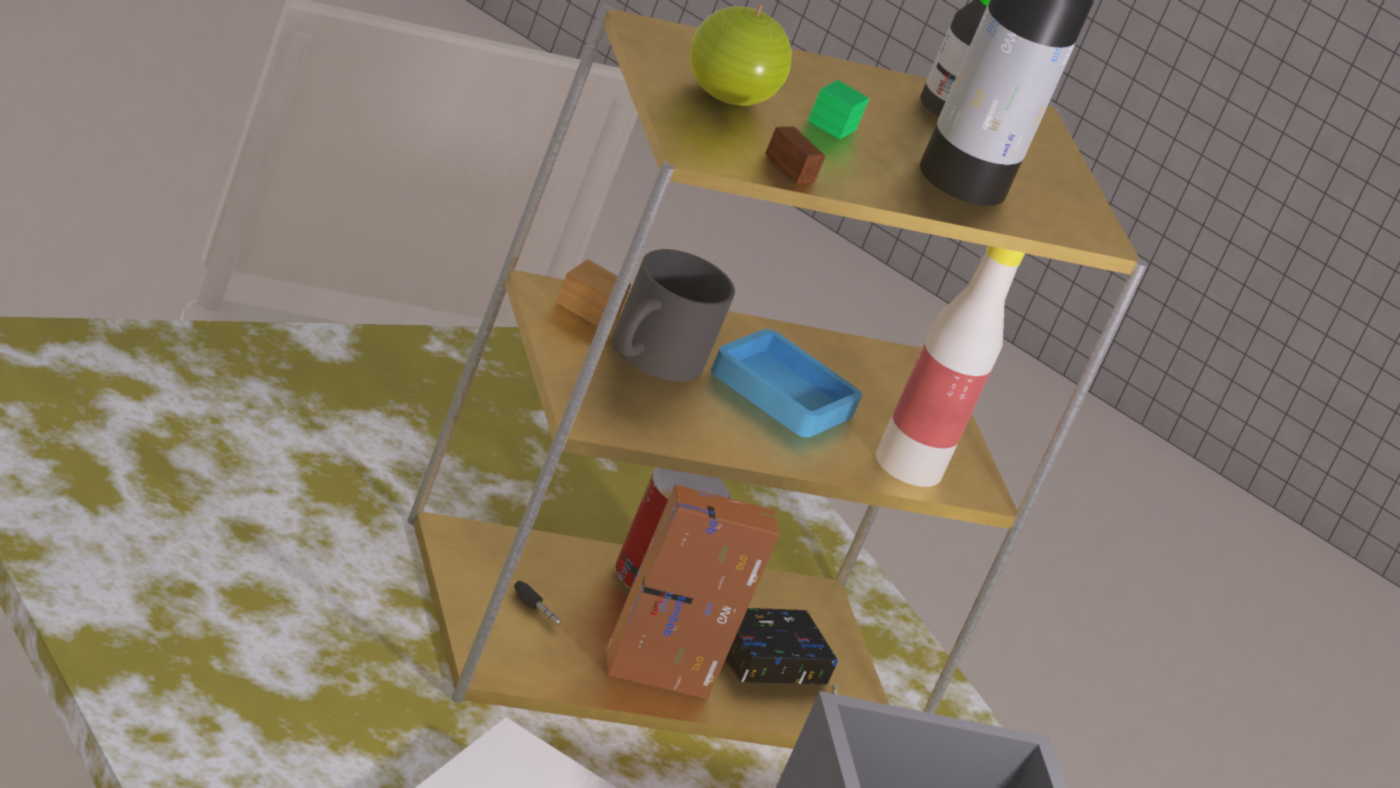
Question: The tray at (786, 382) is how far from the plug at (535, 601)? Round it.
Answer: They're about 0.3 meters apart.

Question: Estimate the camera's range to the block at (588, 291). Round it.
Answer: 3.3 meters, roughly.

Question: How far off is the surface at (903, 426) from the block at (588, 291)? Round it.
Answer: It comes to 0.3 meters.

